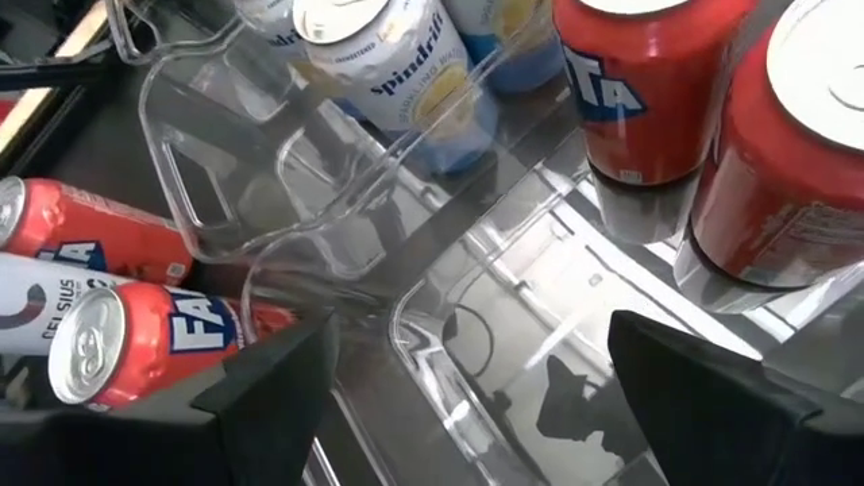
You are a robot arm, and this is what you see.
| the red soda can near (x=145, y=332) distance along gripper axis | 3.0 in. |
| the red soda can near (x=145, y=332) horizontal offset from tool tip | Left 5.7 in. |
